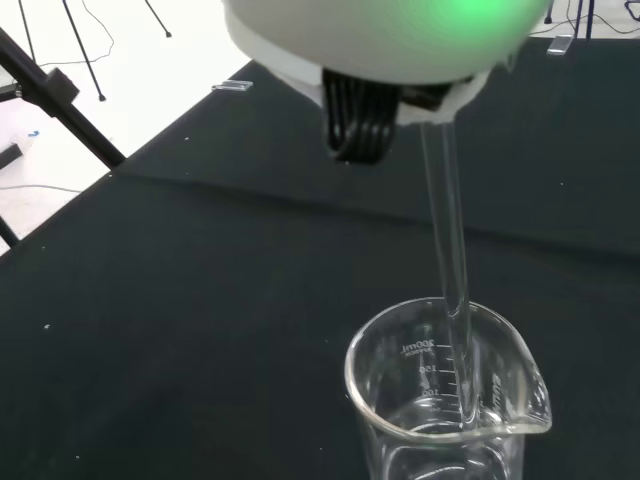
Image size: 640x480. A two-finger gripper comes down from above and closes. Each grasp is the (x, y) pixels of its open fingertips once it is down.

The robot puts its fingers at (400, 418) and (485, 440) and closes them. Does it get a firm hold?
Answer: No

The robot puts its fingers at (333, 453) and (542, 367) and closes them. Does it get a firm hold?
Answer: Yes

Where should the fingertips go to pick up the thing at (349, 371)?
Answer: [[329, 413], [566, 405]]

